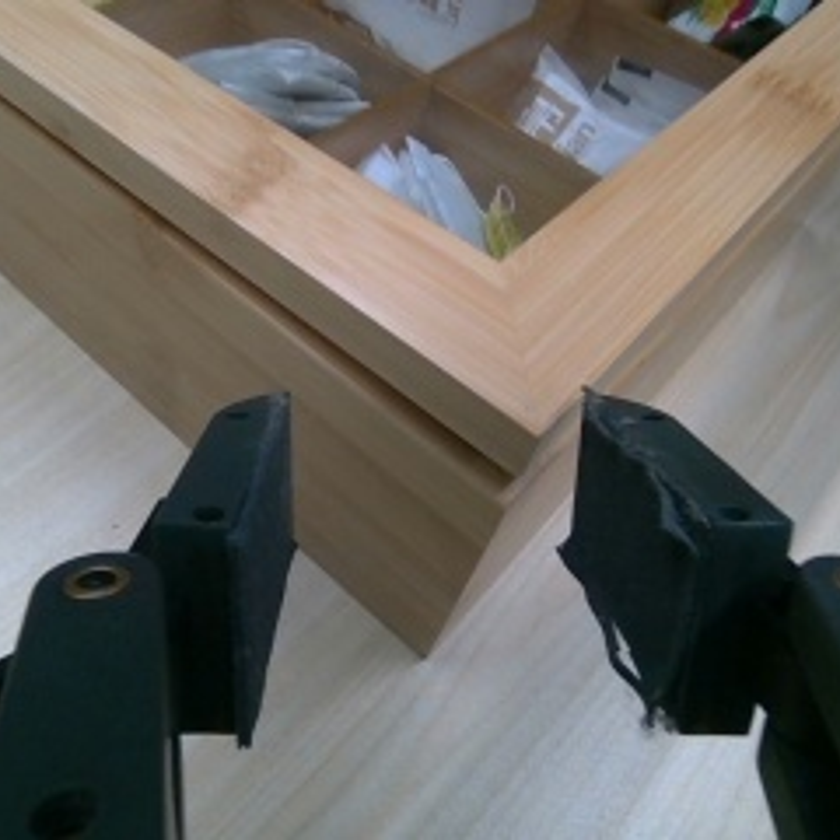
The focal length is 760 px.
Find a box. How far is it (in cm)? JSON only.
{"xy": [243, 278], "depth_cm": 13.7}
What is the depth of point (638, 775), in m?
0.166
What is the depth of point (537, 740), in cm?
16.8
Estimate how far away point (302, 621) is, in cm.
17.8
